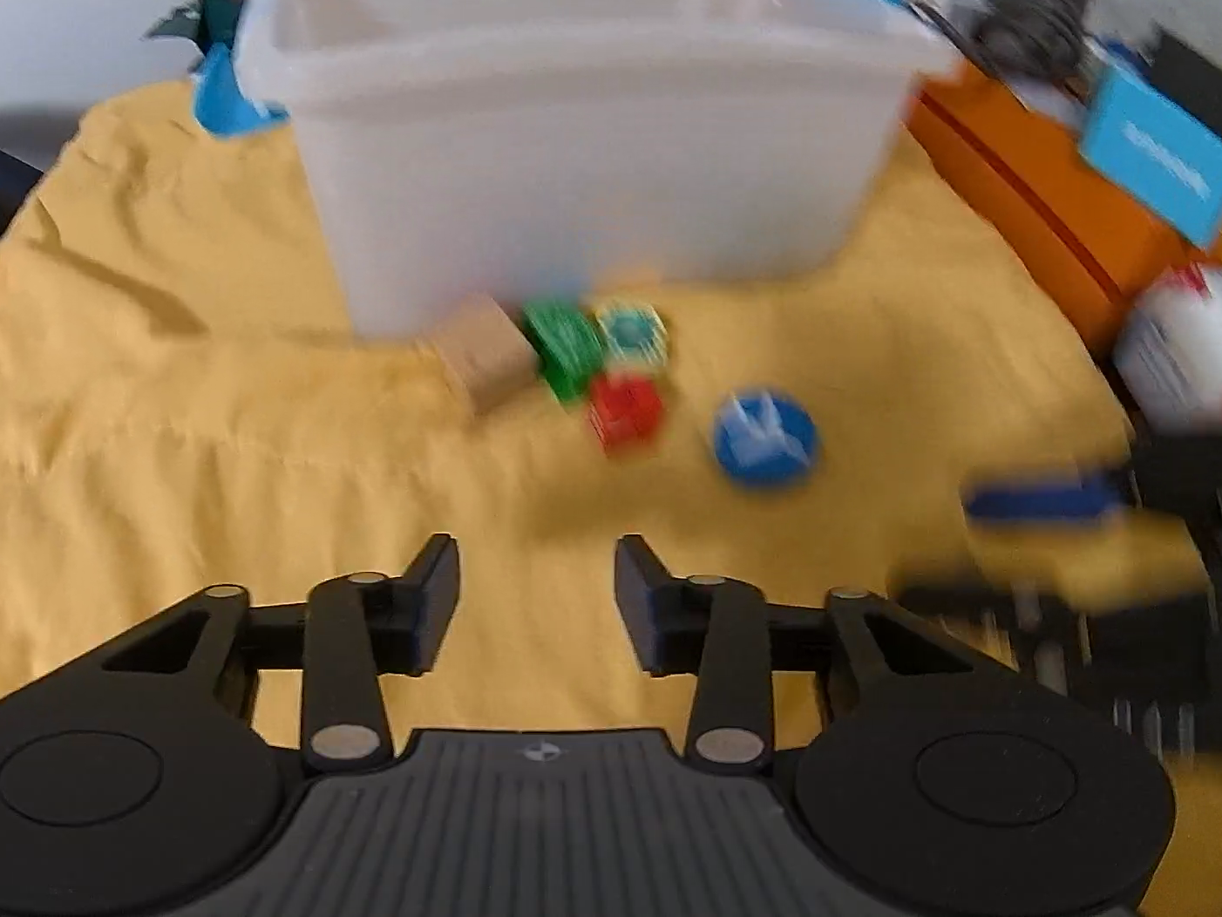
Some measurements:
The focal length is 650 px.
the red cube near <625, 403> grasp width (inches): 1.0
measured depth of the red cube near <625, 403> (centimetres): 21.8
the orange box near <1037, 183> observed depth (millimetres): 289
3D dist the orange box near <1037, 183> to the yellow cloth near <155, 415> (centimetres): 47.4
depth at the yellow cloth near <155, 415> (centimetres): 22.0
